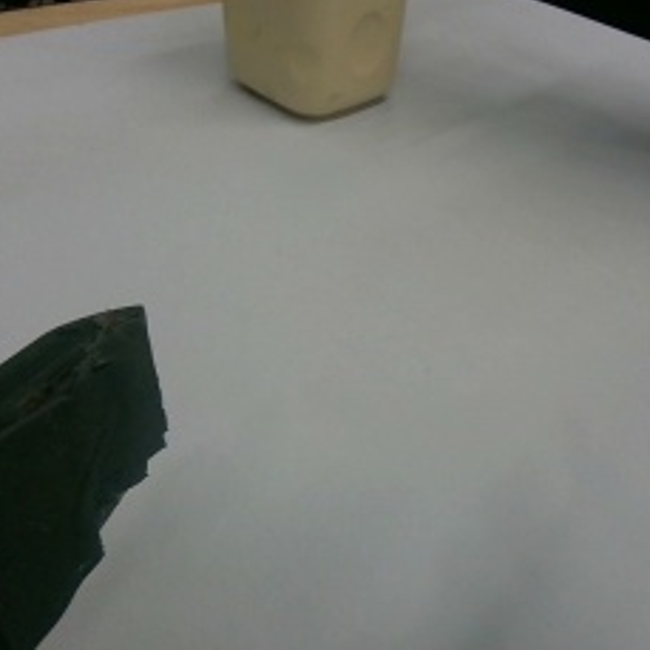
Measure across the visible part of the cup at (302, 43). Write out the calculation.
True size ≈ 9.6 cm
Endpoints: (228, 43), (398, 43)
Size in pixels = 398 − 228 = 170 px
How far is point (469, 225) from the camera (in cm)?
29.6
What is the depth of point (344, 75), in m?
0.34
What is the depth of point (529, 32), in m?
0.53
